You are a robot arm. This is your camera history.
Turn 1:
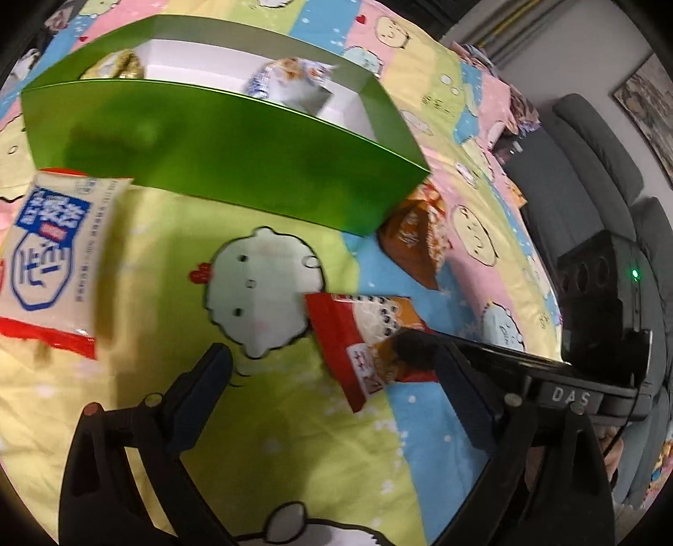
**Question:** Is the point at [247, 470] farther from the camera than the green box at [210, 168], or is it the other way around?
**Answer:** The green box at [210, 168]

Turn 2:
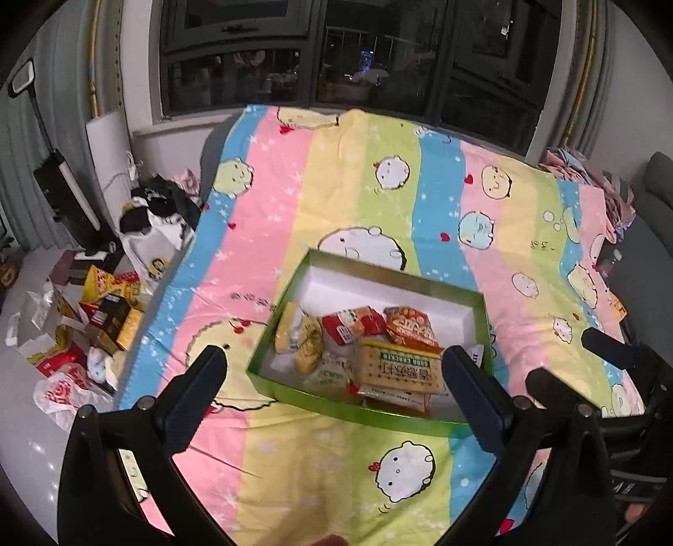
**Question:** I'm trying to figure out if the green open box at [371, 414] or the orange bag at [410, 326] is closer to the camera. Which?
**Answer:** The green open box

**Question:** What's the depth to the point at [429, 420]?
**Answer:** 208 mm

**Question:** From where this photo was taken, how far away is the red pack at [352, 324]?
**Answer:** 348 mm

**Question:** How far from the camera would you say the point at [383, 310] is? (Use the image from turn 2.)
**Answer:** 388 mm

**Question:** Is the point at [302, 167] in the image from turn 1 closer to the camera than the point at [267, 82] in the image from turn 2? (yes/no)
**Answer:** Yes

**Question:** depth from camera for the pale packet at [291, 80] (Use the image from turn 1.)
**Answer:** 128 mm

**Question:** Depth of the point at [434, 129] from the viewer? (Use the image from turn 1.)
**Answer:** 469 mm

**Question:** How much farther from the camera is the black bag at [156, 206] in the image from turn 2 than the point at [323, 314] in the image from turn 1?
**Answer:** 291 mm

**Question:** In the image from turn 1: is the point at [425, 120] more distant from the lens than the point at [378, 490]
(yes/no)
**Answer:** Yes

